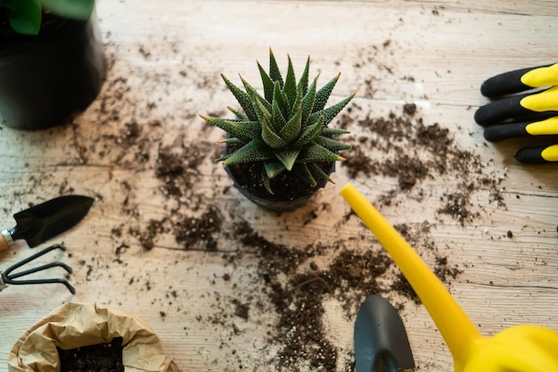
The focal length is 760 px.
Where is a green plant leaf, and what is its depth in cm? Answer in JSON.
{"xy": [237, 128], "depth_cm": 57.5}
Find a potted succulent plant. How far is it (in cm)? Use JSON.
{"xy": [281, 137], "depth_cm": 57.2}
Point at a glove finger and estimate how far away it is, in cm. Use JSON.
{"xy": [500, 111], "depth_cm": 66.9}
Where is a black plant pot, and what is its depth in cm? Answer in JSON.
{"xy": [276, 202], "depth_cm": 61.7}
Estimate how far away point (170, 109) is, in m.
0.701
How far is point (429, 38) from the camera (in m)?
0.724
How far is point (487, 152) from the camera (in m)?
0.688
